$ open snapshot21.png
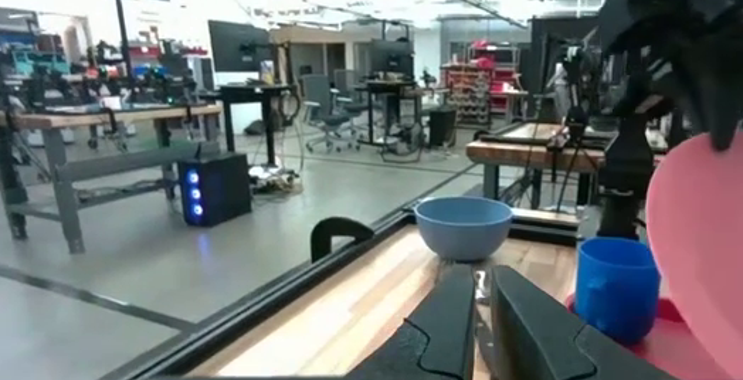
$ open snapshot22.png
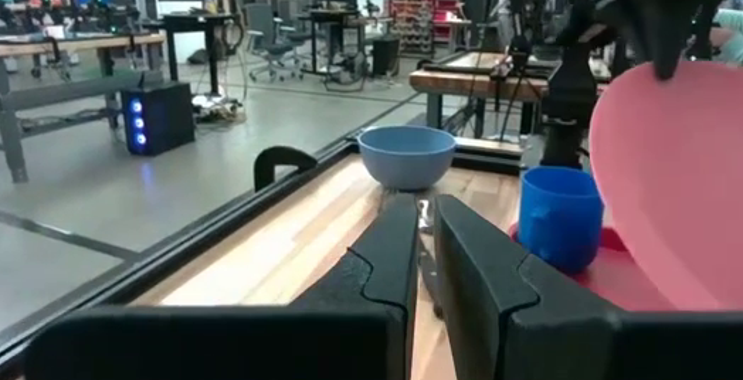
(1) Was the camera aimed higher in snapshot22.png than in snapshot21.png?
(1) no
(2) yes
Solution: (1) no
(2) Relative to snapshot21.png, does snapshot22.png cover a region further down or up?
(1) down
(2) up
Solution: (1) down
